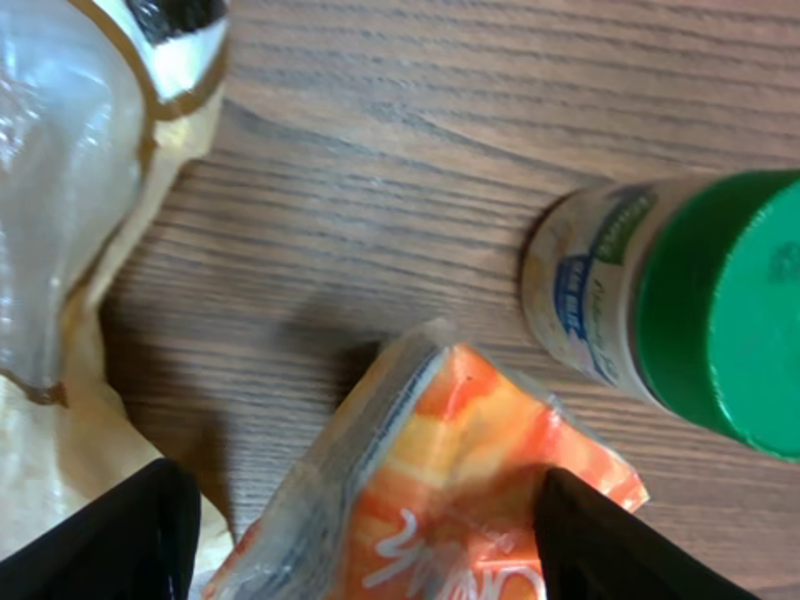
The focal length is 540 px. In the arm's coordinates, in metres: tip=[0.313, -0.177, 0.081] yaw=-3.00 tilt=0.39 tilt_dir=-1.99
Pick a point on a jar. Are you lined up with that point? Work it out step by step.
Jar: pixel (707, 282)
Going straight down, the gripper lands at: (358, 493)
Offset right in the image ≈ 0.075 m
Offset up in the image ≈ 0.036 m
Image right, in the arm's axes = (cos(yaw), sin(yaw)) = (cos(-3.00), sin(-3.00)) = (-0.990, -0.141)
Image up, in the arm's axes = (-sin(yaw), cos(yaw)) = (0.141, -0.990)
Move = offset right · image right + offset up · image up = 0.075 · (-0.990, -0.141) + 0.036 · (0.141, -0.990) = (-0.069, -0.046) m
New position = tip + move = (0.313, -0.177) + (-0.069, -0.046) = (0.244, -0.223) m
Distance to move = √((-0.069)² + (-0.046)²) = 0.083 m
Lined up (within 0.02 m)? 0.083 ≥ 0.02, so no
